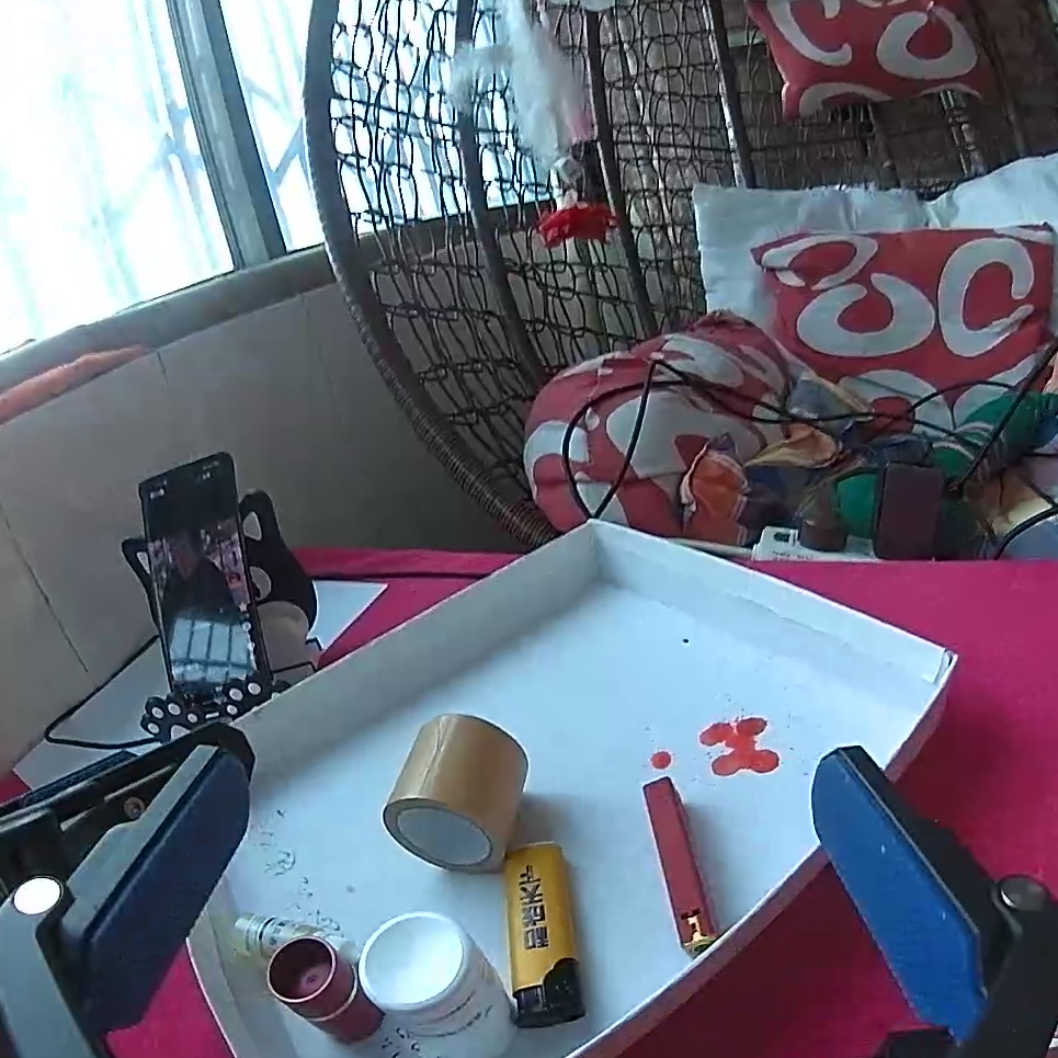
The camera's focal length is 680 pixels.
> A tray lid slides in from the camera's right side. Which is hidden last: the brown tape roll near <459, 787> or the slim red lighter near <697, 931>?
the brown tape roll
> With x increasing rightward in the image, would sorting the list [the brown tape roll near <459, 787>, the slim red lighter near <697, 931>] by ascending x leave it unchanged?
yes
